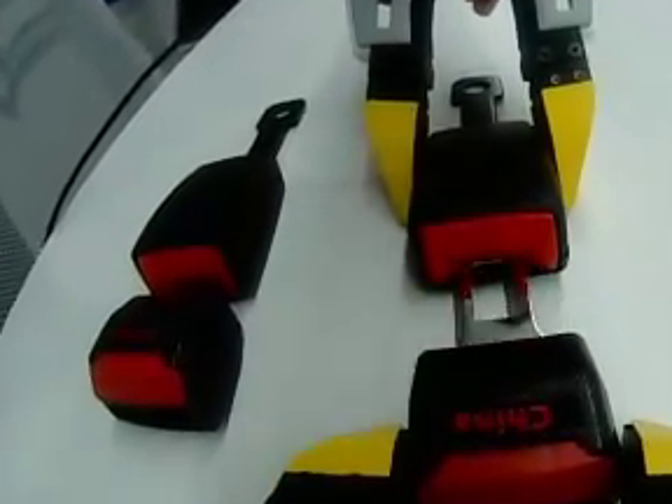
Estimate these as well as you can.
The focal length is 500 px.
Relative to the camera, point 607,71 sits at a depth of 234 millimetres.
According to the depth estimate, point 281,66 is 368 millimetres from the camera.
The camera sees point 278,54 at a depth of 391 millimetres.
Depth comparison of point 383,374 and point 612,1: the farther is point 612,1.
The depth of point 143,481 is 151 millimetres.
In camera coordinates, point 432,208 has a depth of 153 millimetres.
